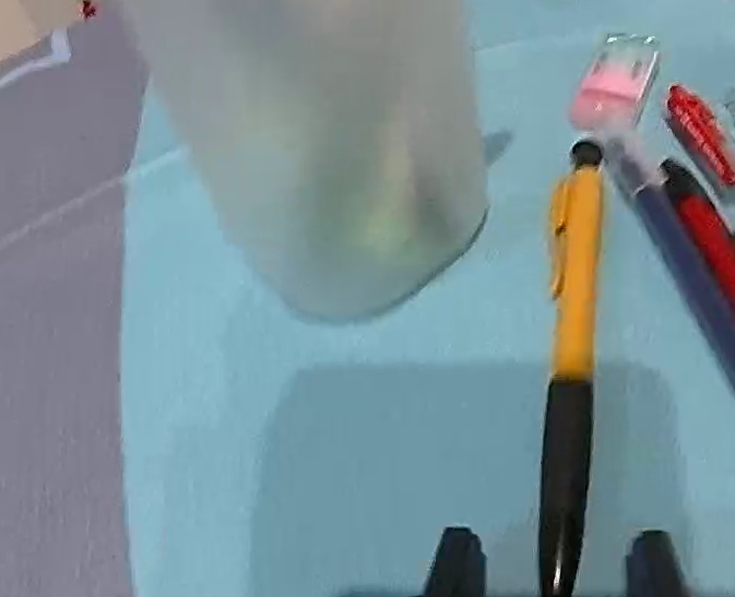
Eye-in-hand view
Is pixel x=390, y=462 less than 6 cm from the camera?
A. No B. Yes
A
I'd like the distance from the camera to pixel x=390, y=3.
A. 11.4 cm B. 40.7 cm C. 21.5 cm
A
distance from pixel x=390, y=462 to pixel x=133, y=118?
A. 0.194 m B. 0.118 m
A
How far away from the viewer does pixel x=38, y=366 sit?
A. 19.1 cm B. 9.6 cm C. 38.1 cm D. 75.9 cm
A
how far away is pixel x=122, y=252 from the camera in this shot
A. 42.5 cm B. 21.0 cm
B
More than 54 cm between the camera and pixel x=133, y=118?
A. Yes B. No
B
